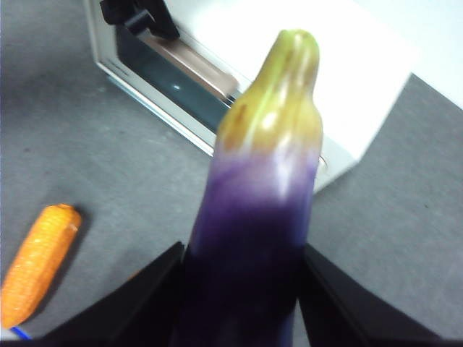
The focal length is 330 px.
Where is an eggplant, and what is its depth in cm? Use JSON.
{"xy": [257, 217], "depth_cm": 9.1}
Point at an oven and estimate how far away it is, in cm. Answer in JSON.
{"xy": [339, 79], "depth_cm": 34.9}
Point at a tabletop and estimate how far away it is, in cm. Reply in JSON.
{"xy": [87, 145], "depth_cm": 45.8}
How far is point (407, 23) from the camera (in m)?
0.640
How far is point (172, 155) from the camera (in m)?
0.486
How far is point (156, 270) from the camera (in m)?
0.096
